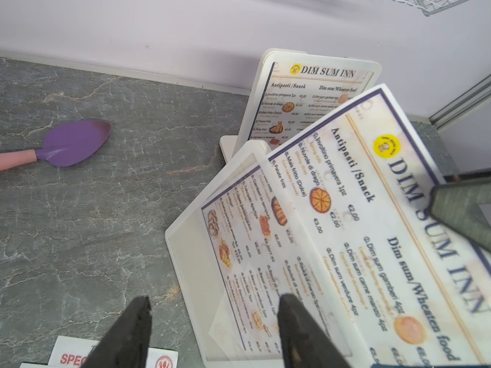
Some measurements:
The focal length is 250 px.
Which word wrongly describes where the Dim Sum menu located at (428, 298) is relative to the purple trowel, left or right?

Left.

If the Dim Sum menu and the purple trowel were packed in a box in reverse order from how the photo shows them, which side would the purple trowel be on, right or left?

Right.

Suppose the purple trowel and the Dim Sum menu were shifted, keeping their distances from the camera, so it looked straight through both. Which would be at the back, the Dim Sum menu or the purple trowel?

The purple trowel.

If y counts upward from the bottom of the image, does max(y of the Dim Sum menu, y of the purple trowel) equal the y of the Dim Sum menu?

No.

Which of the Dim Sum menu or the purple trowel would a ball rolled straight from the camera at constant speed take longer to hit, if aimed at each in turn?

The purple trowel.

